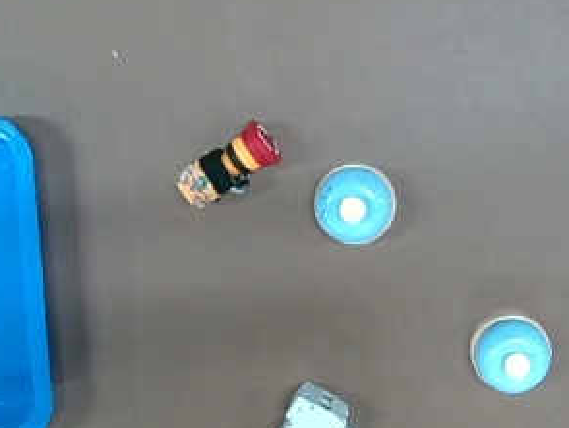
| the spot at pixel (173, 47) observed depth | 60.2cm. |
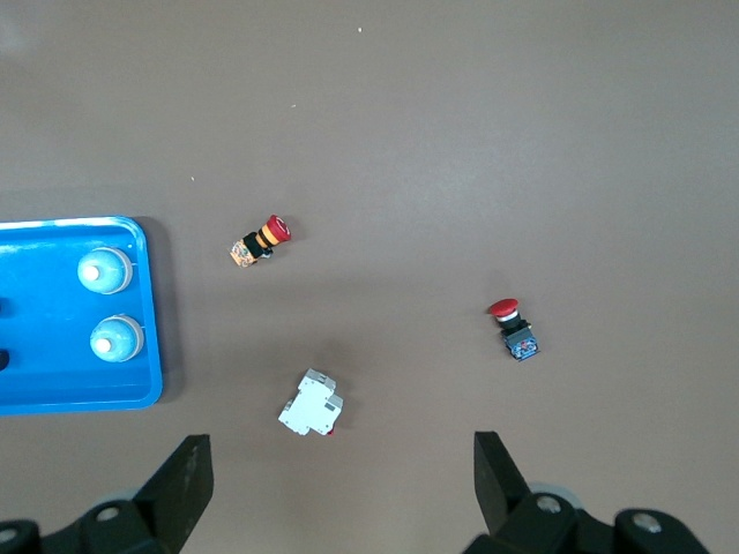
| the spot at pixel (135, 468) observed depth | 65.2cm. |
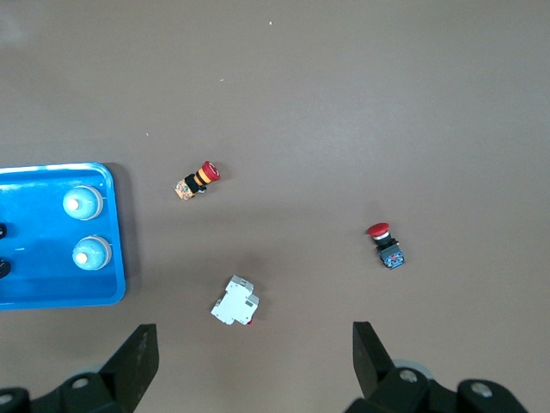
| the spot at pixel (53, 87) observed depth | 59.8cm. |
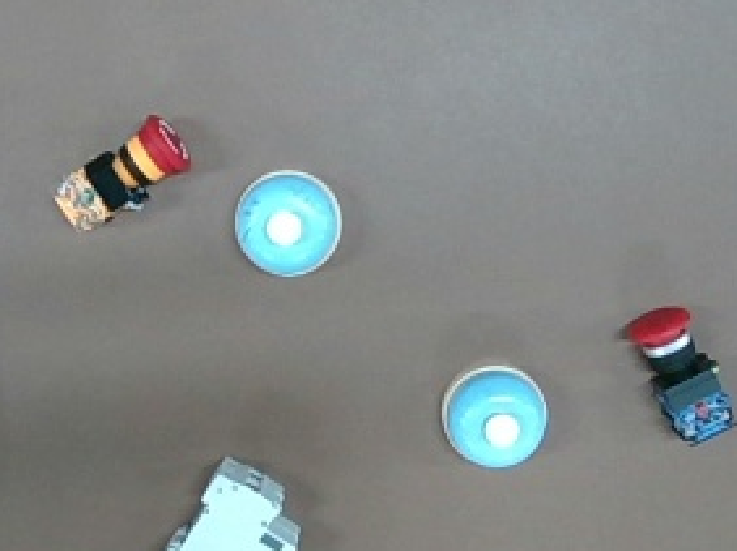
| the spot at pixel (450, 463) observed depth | 63.9cm. |
